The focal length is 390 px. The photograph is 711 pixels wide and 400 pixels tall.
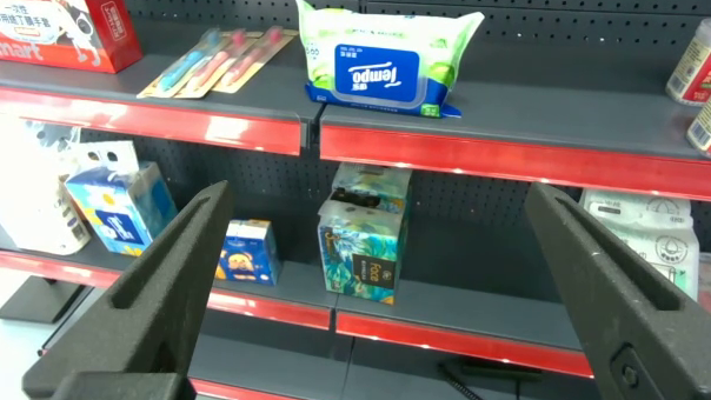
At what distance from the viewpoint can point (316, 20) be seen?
42.4 cm

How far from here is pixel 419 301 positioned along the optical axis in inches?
28.75

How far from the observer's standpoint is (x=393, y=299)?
0.709 meters

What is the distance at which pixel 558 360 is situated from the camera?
0.666 meters

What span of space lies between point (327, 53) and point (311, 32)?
0.028m

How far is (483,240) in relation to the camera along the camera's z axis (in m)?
0.840

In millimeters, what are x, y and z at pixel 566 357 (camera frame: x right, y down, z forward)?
(363, 269, 661)

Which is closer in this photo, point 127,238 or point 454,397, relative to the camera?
point 127,238

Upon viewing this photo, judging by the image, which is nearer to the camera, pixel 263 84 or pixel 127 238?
pixel 263 84

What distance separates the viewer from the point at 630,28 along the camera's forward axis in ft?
1.939

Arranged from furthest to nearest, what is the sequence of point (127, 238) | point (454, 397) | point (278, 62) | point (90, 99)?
point (454, 397)
point (127, 238)
point (278, 62)
point (90, 99)

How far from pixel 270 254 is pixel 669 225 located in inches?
28.02

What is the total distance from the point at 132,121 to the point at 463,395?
3.044 ft

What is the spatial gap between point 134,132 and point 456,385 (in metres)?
0.899

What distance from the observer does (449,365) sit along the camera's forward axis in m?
1.005

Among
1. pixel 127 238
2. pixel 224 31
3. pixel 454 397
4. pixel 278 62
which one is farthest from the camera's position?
pixel 454 397

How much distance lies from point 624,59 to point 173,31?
0.713 m

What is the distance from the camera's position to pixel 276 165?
0.876 metres

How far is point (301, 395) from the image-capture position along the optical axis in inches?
37.28

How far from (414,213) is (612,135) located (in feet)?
1.645

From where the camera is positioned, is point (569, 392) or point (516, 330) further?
point (569, 392)

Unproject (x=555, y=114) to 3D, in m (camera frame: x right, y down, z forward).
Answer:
(0.232, -0.098, 0.453)

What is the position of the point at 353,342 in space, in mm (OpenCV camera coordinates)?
(-2, 387, 1045)
